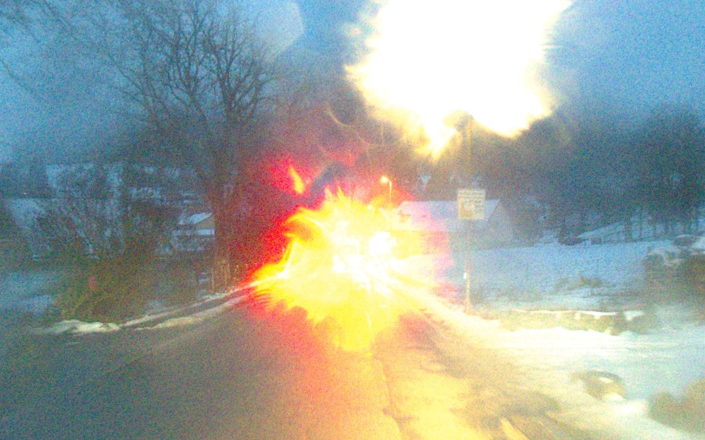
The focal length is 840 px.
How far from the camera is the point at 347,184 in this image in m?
72.4

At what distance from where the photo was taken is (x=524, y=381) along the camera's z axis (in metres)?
9.84

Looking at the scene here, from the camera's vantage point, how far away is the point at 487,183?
67.7ft

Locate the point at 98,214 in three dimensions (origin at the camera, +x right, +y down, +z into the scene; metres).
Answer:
(-9.20, -0.18, 30.70)

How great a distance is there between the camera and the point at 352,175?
72383mm

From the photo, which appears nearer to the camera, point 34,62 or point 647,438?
point 647,438

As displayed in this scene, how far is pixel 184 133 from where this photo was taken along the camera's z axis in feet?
146

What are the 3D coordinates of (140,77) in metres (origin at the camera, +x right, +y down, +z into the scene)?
(-11.33, -7.27, 45.37)

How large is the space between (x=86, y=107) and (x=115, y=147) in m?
3.29

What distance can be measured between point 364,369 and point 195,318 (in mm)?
10610

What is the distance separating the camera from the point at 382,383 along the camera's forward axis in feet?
32.3

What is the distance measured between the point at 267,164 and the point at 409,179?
27066mm

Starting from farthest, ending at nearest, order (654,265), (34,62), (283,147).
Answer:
(283,147) > (654,265) > (34,62)

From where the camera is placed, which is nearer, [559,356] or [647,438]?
[647,438]

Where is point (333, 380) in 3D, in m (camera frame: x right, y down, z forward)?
(-0.23, 1.83, 9.95)

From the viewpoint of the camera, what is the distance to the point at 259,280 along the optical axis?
57320 mm

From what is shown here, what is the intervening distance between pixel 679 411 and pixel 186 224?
79.9 feet

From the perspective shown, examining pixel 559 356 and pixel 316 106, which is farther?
pixel 316 106

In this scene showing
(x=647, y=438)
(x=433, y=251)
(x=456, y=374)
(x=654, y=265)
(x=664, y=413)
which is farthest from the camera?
(x=433, y=251)

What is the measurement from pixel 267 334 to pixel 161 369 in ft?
16.1

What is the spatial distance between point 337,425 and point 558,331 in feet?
26.9

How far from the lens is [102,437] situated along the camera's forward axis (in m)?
7.13

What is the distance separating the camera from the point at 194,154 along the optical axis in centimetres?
4579
